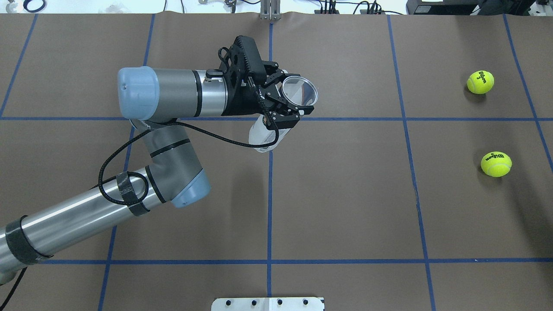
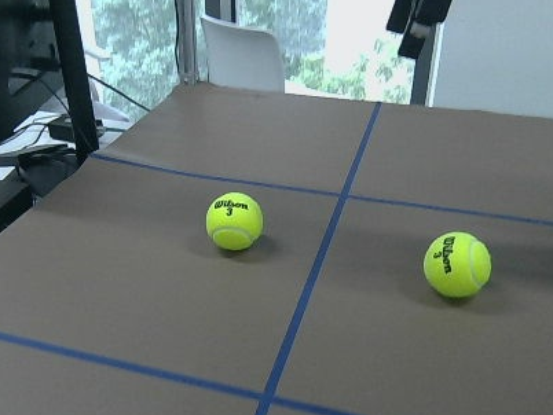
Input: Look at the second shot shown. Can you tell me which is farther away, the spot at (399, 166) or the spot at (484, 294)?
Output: spot at (399, 166)
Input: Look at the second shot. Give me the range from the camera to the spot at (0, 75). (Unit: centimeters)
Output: 96.3
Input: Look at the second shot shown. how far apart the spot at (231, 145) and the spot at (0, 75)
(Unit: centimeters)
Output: 36.9
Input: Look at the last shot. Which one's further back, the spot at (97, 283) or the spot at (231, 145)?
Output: spot at (231, 145)
